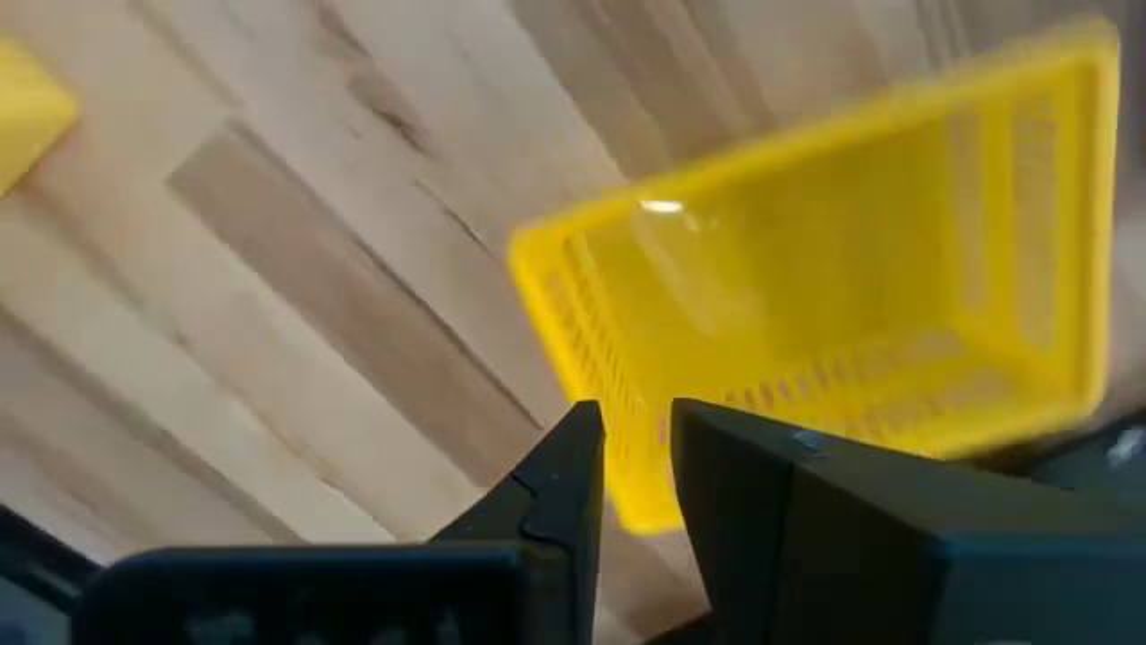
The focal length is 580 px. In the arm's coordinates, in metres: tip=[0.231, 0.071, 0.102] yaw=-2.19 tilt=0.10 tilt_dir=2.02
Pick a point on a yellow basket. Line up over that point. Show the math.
Yellow basket: at (842, 283)
Spot straight below the gripper: (625, 238)
Error right in the picture ≈ 0.085 m
Error up in the picture ≈ -0.018 m
Picture right, in the arm's axes = (cos(yaw), sin(yaw)) = (cos(-2.19), sin(-2.19)) = (-0.580, -0.814)
Picture up, in the arm's axes = (-sin(yaw), cos(yaw)) = (0.814, -0.580)
Move = error right · picture right + error up · picture up = 0.085 · (-0.580, -0.814) + (-0.018) · (0.814, -0.580) = (-0.064, -0.059) m
New position = tip + move = (0.231, 0.071) + (-0.064, -0.059) = (0.167, 0.012) m
Length of the move = √((-0.064)² + (-0.059)²) = 0.087 m
Lined up before moving (within 0.02 m)? 0.087 ≥ 0.02, so no
